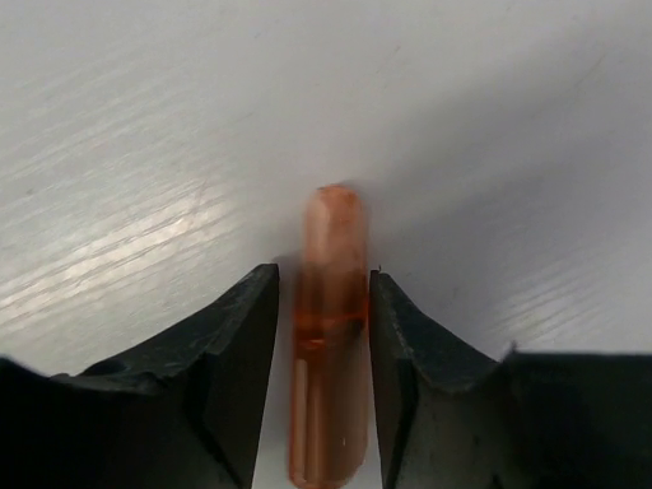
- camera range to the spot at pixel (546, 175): 15 centimeters
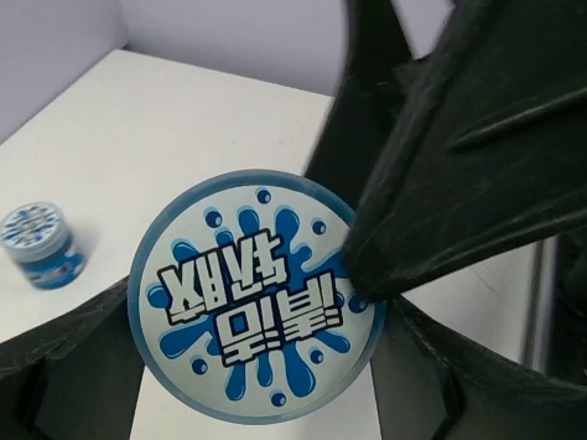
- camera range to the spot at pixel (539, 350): 45 centimeters
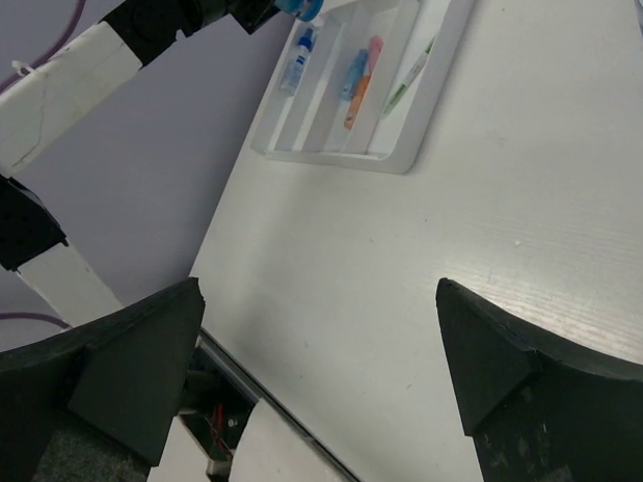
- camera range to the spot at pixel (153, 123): 77 centimeters
